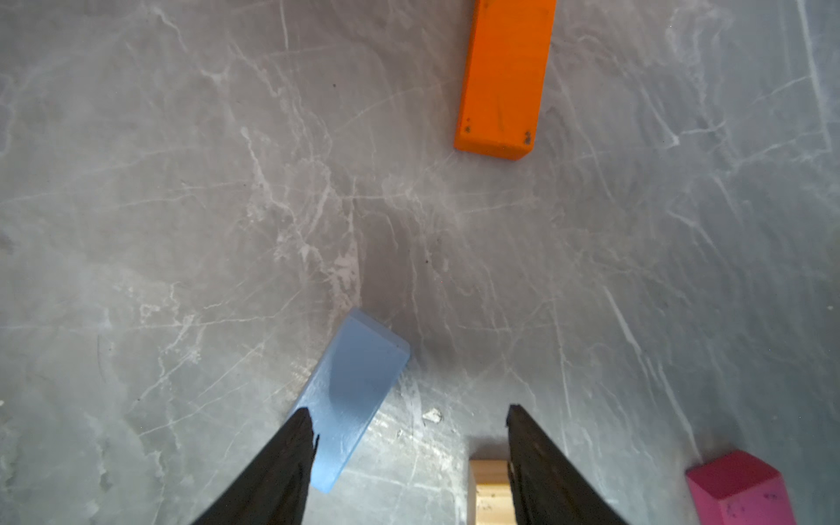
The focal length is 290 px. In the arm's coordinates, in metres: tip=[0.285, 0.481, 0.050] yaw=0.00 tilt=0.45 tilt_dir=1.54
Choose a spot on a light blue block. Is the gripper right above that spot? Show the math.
Light blue block: pixel (360, 367)
Where the gripper would land: (411, 381)
Offset right in the image ≈ -0.020 m
Offset up in the image ≈ 0.011 m
Image right, in the arm's axes = (cos(yaw), sin(yaw)) = (cos(0.00), sin(0.00)) = (1.000, 0.000)
Image up, in the arm's axes = (-sin(yaw), cos(yaw)) = (0.000, 1.000)
Move = offset right · image right + offset up · image up = -0.020 · (1.000, 0.000) + 0.011 · (0.000, 1.000) = (-0.020, 0.011) m
Target = tip + move = (0.285, 0.481) + (-0.020, 0.011) = (0.265, 0.492) m
Length of the move = √((-0.020)² + 0.011²) = 0.023 m
Lined up (within 0.02 m)? 0.023 ≥ 0.02, so no
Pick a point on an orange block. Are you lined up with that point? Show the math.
Orange block: pixel (512, 24)
Where the gripper would land: (411, 381)
Offset right in the image ≈ 0.036 m
Offset up in the image ≈ 0.130 m
Image right, in the arm's axes = (cos(yaw), sin(yaw)) = (cos(0.00), sin(0.00)) = (1.000, 0.000)
Image up, in the arm's axes = (-sin(yaw), cos(yaw)) = (0.000, 1.000)
Move = offset right · image right + offset up · image up = 0.036 · (1.000, 0.000) + 0.130 · (0.000, 1.000) = (0.036, 0.130) m
Target = tip + move = (0.285, 0.481) + (0.036, 0.130) = (0.321, 0.611) m
Length of the move = √(0.036² + 0.130²) = 0.135 m
Lined up (within 0.02 m)? 0.135 ≥ 0.02, so no
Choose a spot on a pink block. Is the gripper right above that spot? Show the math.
Pink block: pixel (739, 493)
Where the gripper would land: (411, 381)
Offset right in the image ≈ 0.131 m
Offset up in the image ≈ -0.038 m
Image right, in the arm's axes = (cos(yaw), sin(yaw)) = (cos(0.00), sin(0.00)) = (1.000, 0.000)
Image up, in the arm's axes = (-sin(yaw), cos(yaw)) = (0.000, 1.000)
Move = offset right · image right + offset up · image up = 0.131 · (1.000, 0.000) + (-0.038) · (0.000, 1.000) = (0.131, -0.038) m
Target = tip + move = (0.285, 0.481) + (0.131, -0.038) = (0.416, 0.443) m
Length of the move = √(0.131² + (-0.038)²) = 0.136 m
Lined up (within 0.02 m)? 0.136 ≥ 0.02, so no
